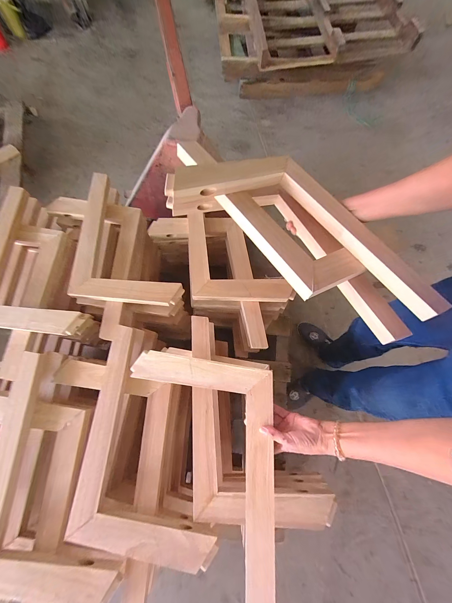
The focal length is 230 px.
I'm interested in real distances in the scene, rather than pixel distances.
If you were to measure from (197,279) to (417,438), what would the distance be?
53.9cm

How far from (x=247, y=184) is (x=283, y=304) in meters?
0.365

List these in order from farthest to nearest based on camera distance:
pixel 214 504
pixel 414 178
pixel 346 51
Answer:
1. pixel 346 51
2. pixel 214 504
3. pixel 414 178

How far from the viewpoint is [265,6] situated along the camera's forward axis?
1.527 metres

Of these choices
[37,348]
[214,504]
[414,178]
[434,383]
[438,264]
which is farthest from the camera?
[438,264]

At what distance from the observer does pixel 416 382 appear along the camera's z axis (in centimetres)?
46.6

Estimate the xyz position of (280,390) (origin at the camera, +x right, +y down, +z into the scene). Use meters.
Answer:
(0.205, 0.337, 0.873)

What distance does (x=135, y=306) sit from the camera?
2.176 ft

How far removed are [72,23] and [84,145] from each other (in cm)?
64.6

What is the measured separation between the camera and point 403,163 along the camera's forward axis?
1359mm

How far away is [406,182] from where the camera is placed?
1.305 feet

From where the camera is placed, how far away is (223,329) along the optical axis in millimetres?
915

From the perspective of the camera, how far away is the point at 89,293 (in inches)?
24.52

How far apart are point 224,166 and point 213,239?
0.353 m

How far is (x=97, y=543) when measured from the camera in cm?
46.7

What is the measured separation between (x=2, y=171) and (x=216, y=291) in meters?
1.315

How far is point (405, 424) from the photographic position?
336 mm

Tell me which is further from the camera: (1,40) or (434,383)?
(1,40)

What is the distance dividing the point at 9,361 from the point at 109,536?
46.2 cm

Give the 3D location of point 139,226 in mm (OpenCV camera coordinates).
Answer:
(-289, -252, 774)

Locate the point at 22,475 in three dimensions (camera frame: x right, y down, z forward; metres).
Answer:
(-0.461, 0.395, 0.524)

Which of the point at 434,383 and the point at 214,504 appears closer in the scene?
the point at 434,383

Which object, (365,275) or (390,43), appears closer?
(365,275)
